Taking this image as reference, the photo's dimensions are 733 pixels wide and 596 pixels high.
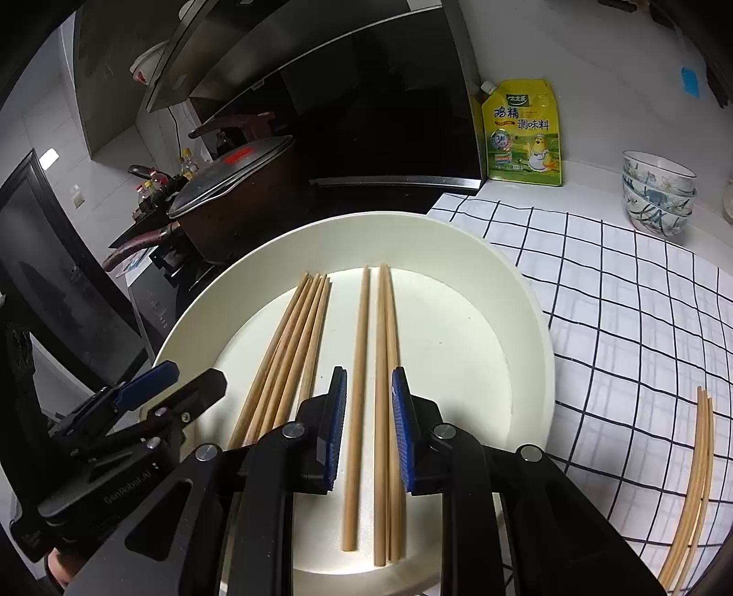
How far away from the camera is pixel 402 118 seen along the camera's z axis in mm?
374

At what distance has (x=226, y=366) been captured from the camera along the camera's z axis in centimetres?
24.5

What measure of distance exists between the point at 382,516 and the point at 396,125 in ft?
1.633

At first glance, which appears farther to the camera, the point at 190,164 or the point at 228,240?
the point at 190,164

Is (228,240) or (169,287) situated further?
(169,287)

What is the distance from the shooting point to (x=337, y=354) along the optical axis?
217mm

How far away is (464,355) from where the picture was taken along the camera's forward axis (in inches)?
7.29

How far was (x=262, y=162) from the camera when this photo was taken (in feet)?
0.821

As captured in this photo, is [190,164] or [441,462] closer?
[441,462]

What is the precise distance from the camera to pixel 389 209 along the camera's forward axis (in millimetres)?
413

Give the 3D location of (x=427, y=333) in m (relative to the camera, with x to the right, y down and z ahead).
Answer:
(0.044, 0.016, 0.207)

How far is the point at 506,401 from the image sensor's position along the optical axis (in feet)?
0.503

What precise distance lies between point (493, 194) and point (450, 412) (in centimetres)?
33.7

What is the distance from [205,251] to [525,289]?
1.121 feet

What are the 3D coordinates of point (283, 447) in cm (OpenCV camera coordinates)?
(-2.3, 3.7, 6.9)

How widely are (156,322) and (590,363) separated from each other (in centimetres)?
63.5

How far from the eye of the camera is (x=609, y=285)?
19.9cm

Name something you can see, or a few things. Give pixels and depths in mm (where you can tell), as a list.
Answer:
- checked cloth (618, 298)
- white bowl (526, 293): 133 mm
